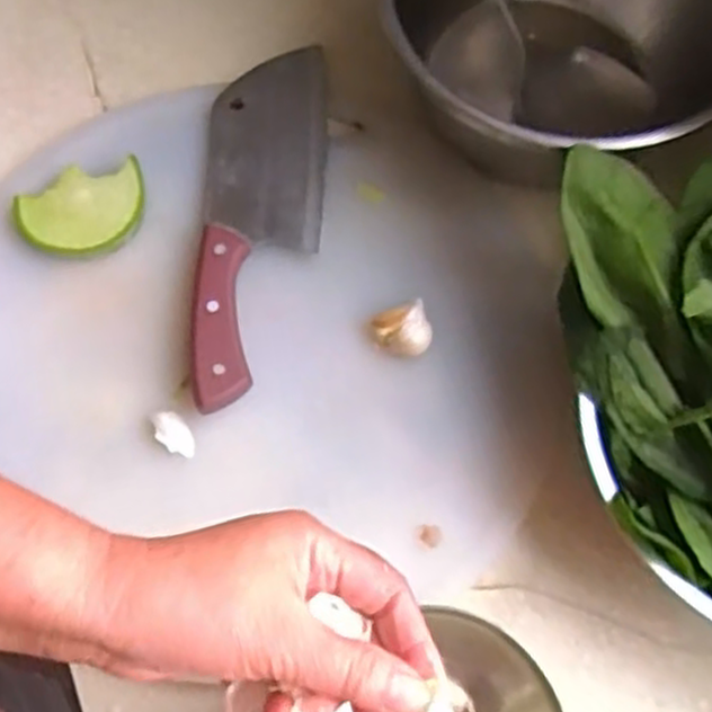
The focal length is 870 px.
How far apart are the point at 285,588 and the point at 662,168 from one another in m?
0.417

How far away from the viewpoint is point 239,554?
31.4 centimetres

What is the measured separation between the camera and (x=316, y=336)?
0.525 metres

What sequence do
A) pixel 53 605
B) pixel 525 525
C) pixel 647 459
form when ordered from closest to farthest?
pixel 53 605
pixel 647 459
pixel 525 525

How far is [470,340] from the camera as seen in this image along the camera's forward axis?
1.783ft

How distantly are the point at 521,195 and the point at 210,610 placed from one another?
37.0 cm

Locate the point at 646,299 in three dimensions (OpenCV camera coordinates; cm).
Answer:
(14.9, -3.0, 45.4)

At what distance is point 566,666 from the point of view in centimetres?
47.8

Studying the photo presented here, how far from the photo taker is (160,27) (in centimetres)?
62.1

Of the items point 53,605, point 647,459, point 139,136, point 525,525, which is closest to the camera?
point 53,605

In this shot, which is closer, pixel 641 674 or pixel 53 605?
pixel 53 605

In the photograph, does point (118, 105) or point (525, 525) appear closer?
point (525, 525)

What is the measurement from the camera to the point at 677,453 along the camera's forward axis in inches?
17.55

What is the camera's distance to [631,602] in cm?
49.4

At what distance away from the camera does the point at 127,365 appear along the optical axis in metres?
0.517

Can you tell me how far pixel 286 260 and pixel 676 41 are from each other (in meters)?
0.287

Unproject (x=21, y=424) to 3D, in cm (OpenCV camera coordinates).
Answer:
(-19.6, 4.0, 50.1)

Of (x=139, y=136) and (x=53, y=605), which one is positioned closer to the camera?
(x=53, y=605)

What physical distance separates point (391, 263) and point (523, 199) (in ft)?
0.328

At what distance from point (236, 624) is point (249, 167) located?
34.0cm

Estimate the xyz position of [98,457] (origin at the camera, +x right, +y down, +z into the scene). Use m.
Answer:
(-0.148, 0.059, 0.493)

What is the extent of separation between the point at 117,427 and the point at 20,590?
8.38 inches

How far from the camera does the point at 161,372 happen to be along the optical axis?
514 mm
